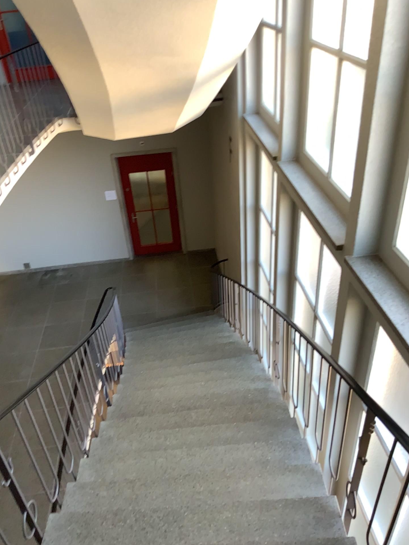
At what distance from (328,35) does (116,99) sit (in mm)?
1960

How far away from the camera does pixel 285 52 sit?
366cm

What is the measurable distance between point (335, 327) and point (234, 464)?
113cm

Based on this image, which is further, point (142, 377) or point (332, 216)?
point (142, 377)

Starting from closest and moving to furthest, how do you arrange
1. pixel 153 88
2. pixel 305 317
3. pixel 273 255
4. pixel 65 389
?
pixel 65 389 → pixel 153 88 → pixel 305 317 → pixel 273 255

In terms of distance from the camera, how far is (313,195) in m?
3.48

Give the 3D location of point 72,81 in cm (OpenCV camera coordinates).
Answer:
(-114, -164, 388)

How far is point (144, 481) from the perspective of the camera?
9.48ft

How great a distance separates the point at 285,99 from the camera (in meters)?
3.90

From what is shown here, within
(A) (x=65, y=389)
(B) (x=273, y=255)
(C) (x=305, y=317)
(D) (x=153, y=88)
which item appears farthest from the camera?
(B) (x=273, y=255)

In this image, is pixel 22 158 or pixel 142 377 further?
pixel 142 377

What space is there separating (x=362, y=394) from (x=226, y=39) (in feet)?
8.62

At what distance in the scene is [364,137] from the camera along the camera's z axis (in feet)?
7.57

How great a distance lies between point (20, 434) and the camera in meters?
2.39

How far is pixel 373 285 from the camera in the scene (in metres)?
2.41

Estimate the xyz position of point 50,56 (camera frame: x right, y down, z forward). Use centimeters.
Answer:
(-114, -161, 334)

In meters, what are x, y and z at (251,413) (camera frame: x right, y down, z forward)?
(0.39, 1.16, 3.75)

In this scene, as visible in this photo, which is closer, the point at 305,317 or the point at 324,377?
the point at 324,377

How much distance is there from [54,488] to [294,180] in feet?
9.42

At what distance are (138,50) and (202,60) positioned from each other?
58 cm

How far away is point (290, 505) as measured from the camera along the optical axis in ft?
8.32

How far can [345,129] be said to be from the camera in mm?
3018

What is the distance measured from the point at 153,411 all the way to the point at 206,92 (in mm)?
3145
